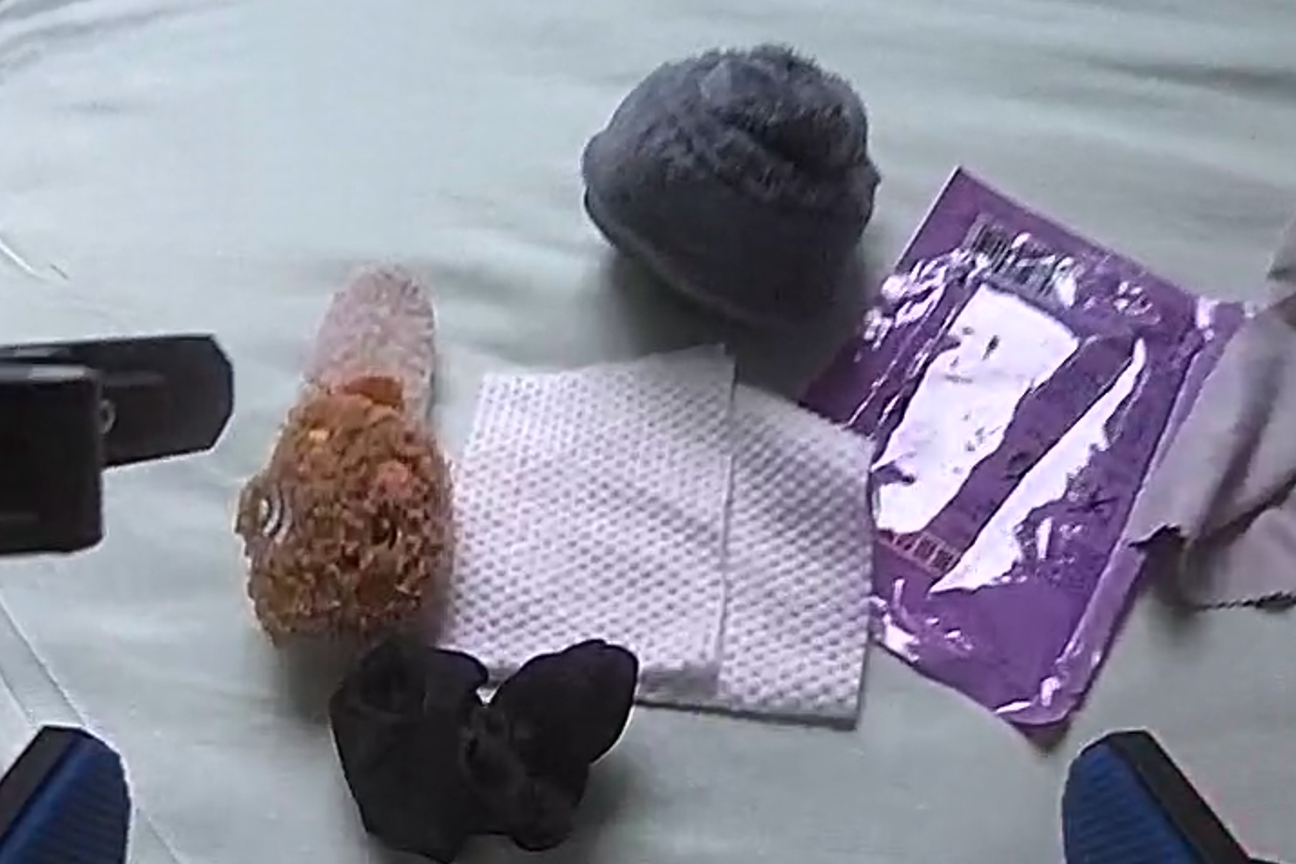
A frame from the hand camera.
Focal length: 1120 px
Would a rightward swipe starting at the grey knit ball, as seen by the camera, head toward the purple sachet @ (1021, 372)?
Yes
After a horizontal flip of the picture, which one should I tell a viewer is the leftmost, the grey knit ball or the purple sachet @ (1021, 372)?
The purple sachet
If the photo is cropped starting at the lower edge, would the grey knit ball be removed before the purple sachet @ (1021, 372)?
No
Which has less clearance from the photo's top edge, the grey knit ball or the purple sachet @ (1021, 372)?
The grey knit ball
